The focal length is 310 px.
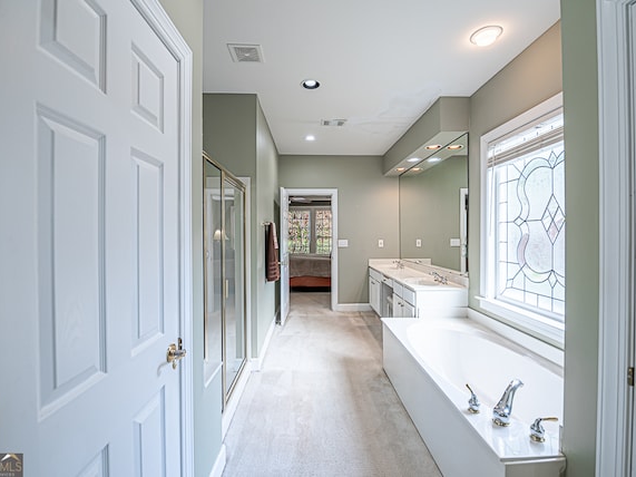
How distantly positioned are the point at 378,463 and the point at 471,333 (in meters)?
1.37

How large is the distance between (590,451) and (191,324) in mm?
1540

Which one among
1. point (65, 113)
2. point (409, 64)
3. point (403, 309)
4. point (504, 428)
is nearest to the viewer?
point (65, 113)

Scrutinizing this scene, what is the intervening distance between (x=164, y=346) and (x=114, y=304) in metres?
0.34

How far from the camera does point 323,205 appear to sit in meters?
8.94

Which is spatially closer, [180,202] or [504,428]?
[180,202]

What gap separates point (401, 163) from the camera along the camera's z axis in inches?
176

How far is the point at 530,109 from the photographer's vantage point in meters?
2.20

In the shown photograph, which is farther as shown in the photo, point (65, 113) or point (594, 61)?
point (594, 61)

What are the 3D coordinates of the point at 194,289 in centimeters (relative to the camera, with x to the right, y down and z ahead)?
(-54, 22, 132)

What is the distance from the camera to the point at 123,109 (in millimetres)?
820

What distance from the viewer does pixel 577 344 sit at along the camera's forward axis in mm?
1166

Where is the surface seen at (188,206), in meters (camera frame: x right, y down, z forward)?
(-0.53, -0.13, 1.25)

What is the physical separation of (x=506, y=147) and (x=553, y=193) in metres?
0.62

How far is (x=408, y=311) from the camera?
3.41 meters

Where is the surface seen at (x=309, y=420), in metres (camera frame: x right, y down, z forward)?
(-0.07, 1.30, 2.20)

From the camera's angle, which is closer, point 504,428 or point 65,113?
point 65,113

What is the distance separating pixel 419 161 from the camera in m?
4.29

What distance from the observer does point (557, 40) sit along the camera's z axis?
1974 mm

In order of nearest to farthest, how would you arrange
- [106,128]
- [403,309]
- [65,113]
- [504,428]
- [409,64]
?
[65,113] → [106,128] → [504,428] → [409,64] → [403,309]

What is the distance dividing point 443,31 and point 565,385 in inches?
83.6

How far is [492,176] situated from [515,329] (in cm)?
129

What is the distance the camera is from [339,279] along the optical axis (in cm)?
536
